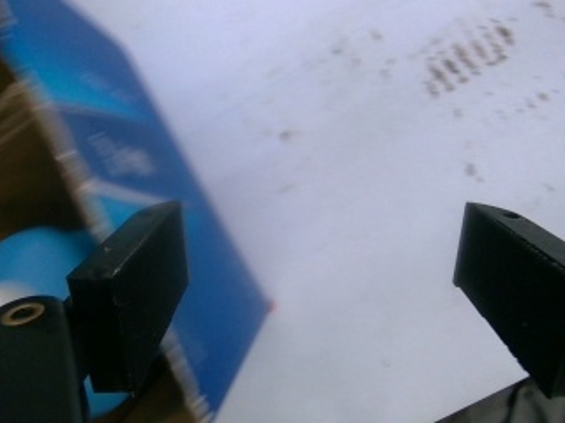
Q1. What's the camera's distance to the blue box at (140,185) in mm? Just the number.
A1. 196

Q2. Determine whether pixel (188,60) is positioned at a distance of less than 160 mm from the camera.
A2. No

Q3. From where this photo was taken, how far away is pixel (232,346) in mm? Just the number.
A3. 201

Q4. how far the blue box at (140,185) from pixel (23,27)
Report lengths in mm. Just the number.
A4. 82

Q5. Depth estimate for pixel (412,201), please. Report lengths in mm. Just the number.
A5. 296

